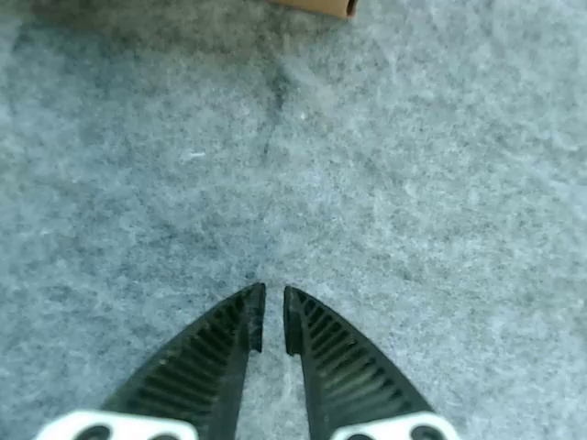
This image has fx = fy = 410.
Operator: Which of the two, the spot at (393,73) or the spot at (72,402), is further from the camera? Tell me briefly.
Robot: The spot at (393,73) is further away.
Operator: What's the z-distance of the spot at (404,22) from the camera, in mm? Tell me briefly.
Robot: The spot at (404,22) sits about 149 mm away.
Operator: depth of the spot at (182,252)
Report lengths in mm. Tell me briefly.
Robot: Somewhere near 134 mm.
